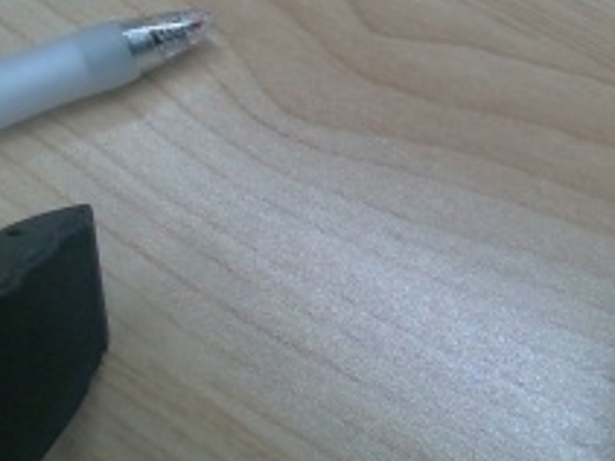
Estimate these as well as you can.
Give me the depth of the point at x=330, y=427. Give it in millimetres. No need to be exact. 93 mm
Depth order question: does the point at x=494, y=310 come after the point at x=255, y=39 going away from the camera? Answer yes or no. No
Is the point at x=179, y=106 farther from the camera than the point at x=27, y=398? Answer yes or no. Yes
